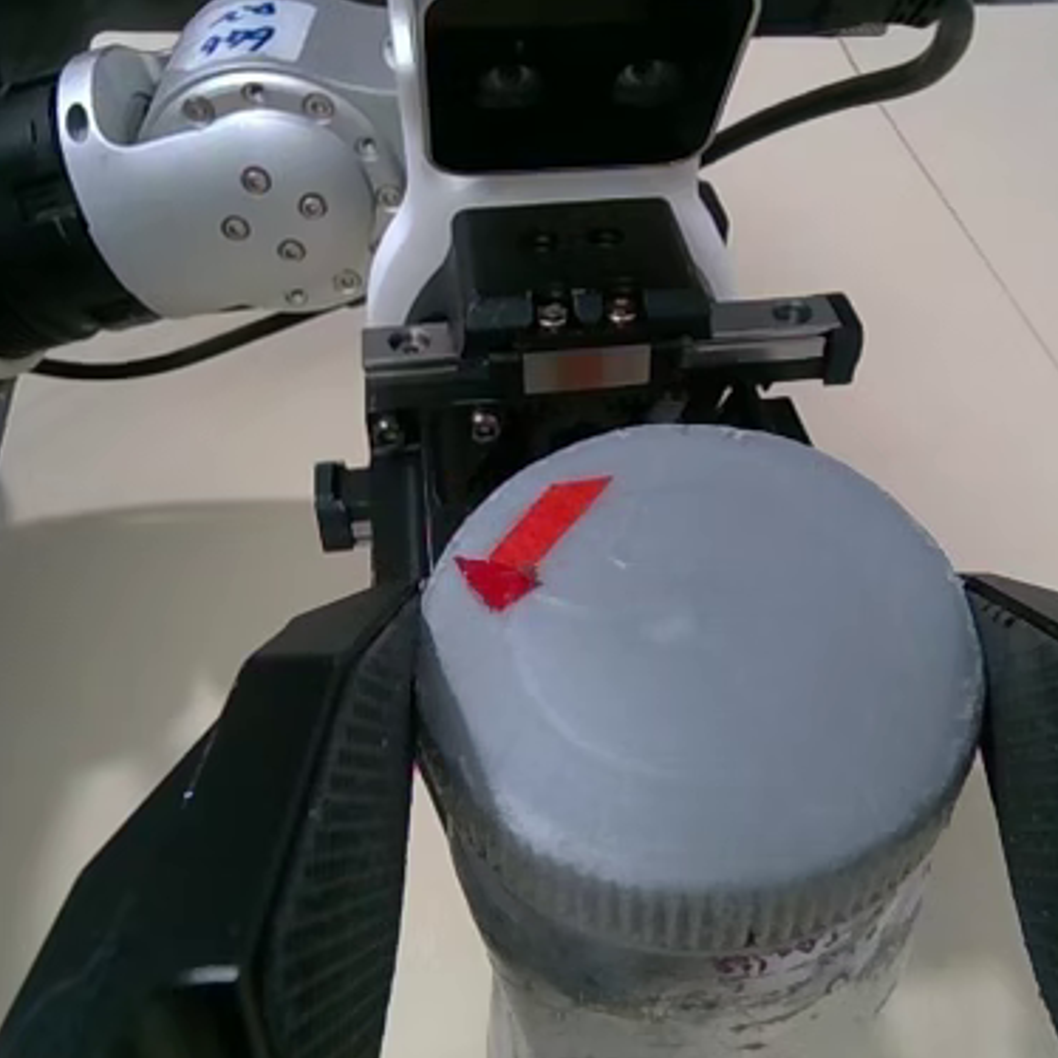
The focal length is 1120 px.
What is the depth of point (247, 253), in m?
0.24
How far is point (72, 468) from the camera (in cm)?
37.7
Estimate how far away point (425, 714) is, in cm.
9.5
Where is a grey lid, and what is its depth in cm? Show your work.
Pixel: (702, 742)
Endpoints: (422, 678), (979, 700)
Size in the image = √((979 − 422)² + (700 − 678)²) = 557 px
Real size ≈ 4.6 cm
Depth = focal length × real size / size in the image = 1120 × 4.6 / 557 = 9.2 cm
